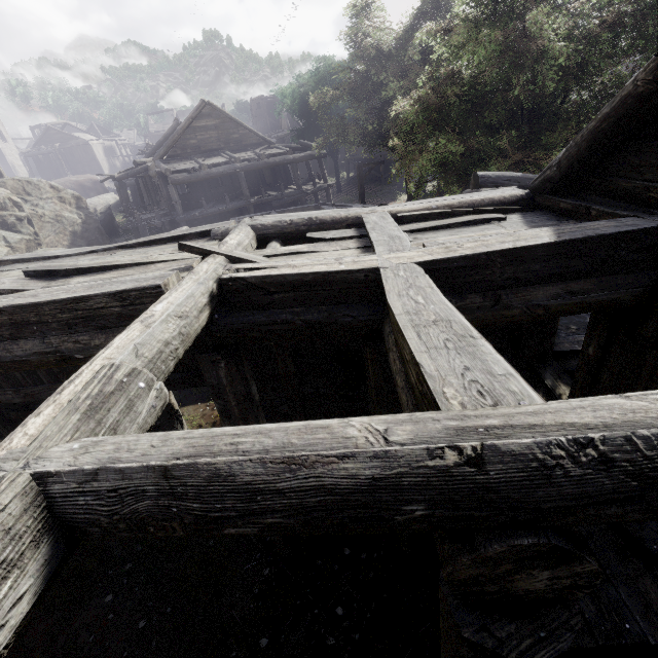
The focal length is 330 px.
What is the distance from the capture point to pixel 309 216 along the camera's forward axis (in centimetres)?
509

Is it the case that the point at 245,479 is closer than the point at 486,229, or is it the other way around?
the point at 245,479

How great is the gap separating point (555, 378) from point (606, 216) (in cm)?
291

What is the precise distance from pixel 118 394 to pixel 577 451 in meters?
2.04

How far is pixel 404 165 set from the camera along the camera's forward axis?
1067 centimetres

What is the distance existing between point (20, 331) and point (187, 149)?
904 inches

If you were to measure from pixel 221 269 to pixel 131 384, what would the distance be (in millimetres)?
2046

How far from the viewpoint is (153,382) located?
196cm

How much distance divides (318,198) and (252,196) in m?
6.14

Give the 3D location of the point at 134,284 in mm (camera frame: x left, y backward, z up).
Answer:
(2001, -3379, 459)

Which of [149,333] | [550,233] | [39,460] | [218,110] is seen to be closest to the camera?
[39,460]

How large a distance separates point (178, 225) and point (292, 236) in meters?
20.7

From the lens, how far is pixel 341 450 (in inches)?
45.2

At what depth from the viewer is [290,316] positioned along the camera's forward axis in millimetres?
3385

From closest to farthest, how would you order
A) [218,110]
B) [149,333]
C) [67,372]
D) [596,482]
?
1. [596,482]
2. [149,333]
3. [67,372]
4. [218,110]

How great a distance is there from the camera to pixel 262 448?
1216 mm

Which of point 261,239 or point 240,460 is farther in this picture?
point 261,239

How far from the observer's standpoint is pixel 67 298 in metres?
3.31

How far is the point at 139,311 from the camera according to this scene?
3422 mm

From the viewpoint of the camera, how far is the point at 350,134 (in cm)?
2169

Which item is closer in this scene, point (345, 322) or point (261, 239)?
point (345, 322)

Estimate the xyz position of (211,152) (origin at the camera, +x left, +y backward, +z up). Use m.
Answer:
(8.09, -22.61, 12.12)

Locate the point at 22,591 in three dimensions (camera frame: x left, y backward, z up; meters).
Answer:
(1.05, -1.13, -0.90)
